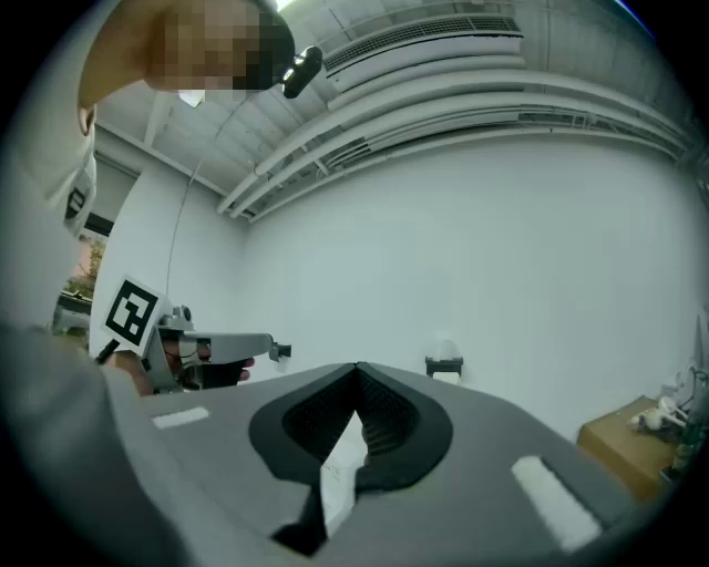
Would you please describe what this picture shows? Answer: A fisheye view from a gripper shows its grey and black jaws in front, a person with a blurred face at the upper left, another gripper device in a hand, and a white-walled room with pipes near the ceiling.
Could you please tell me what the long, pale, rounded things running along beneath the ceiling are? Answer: They are pipes or ducts running along the upper part of the room.
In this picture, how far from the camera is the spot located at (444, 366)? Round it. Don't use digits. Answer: Sixty-four centimetres.
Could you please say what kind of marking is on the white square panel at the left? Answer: A black-and-white square marker pattern
